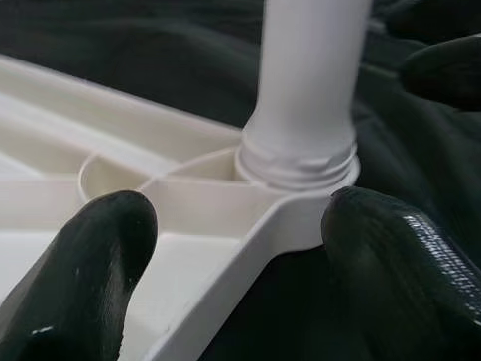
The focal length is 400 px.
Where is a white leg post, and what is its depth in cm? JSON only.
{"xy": [297, 148], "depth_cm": 16.9}
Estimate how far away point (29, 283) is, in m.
0.06
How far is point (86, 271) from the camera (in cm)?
6.4
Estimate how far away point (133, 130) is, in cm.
22.7
